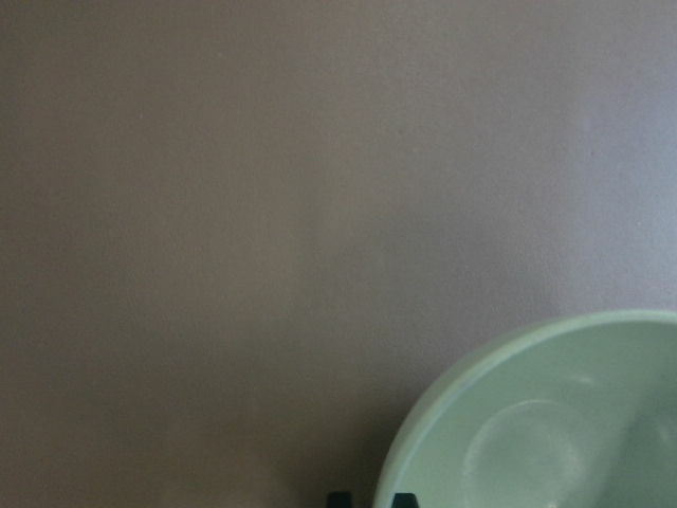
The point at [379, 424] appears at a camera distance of 175 mm.
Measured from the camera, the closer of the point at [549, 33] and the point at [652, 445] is the point at [652, 445].
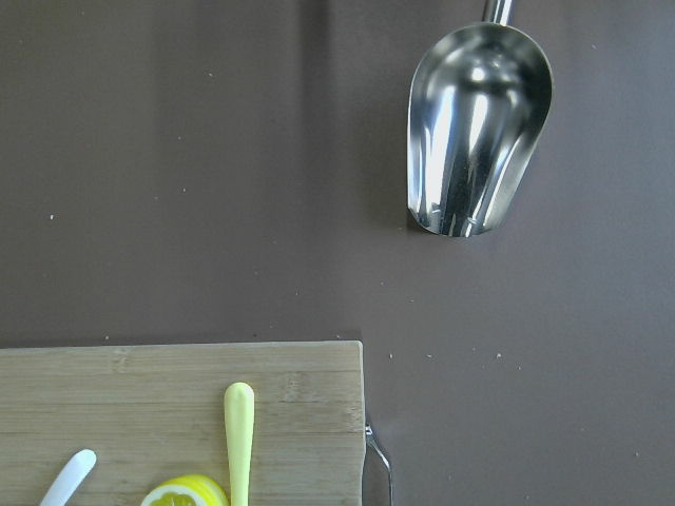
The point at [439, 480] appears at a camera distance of 365 mm.
